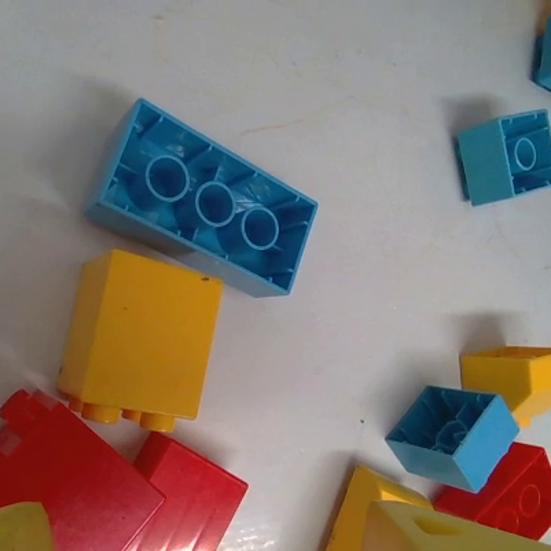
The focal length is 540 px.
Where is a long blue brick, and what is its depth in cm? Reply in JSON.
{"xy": [171, 188], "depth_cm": 15.5}
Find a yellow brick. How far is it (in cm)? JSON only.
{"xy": [146, 312], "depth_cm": 13.6}
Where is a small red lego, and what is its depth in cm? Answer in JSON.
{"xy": [521, 502], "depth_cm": 21.5}
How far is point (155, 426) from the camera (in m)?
0.142
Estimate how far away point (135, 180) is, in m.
0.150
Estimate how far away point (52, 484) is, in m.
0.127
